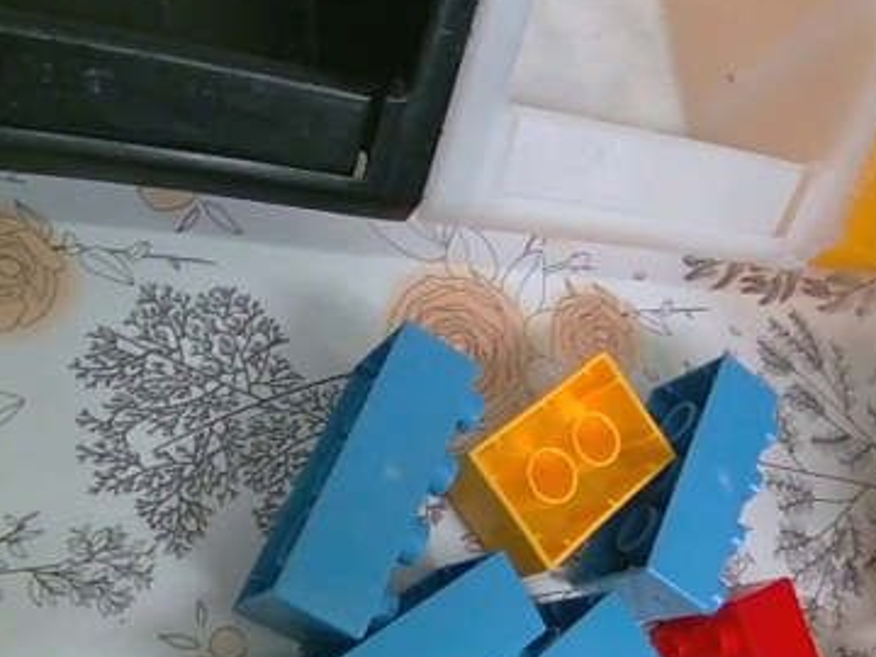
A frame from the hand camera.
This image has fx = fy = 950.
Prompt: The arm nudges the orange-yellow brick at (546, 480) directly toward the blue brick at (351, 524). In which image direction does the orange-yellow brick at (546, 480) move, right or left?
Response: left

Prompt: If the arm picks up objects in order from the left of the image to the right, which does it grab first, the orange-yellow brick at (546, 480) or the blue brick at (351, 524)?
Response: the blue brick

